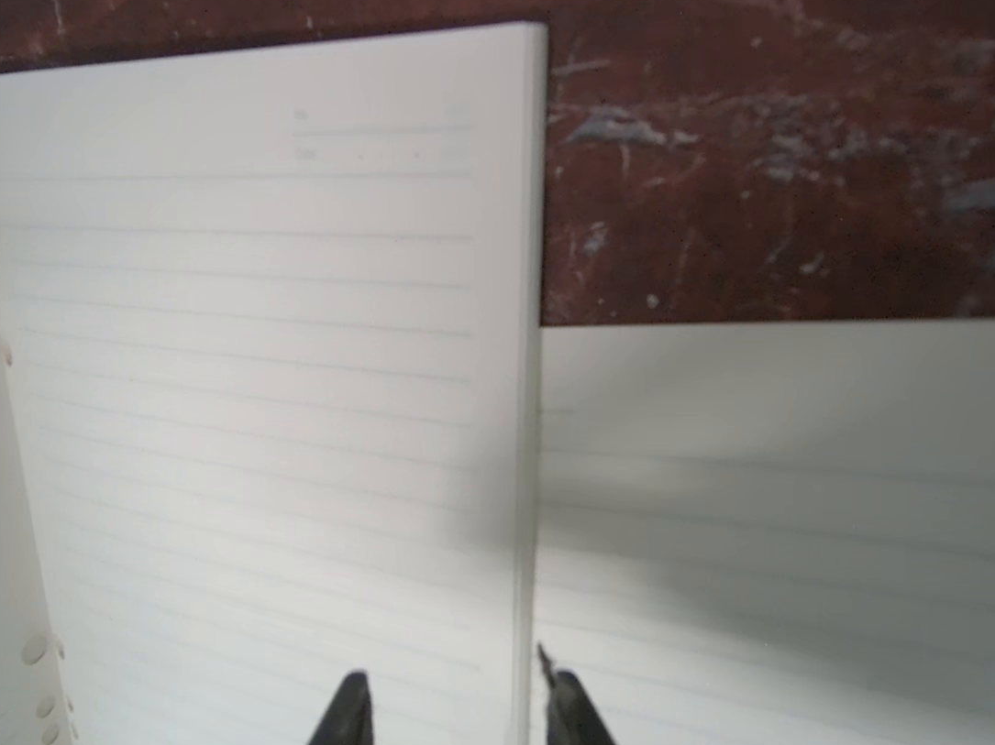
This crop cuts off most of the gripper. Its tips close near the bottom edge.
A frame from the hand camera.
Input: In order to align with the notebook near (63, 366), should the arm translate left or right?
Output: left
Input: Work out whether, in its camera frame, the gripper shifts up or down to point straight at the notebook near (63, 366).
Output: up
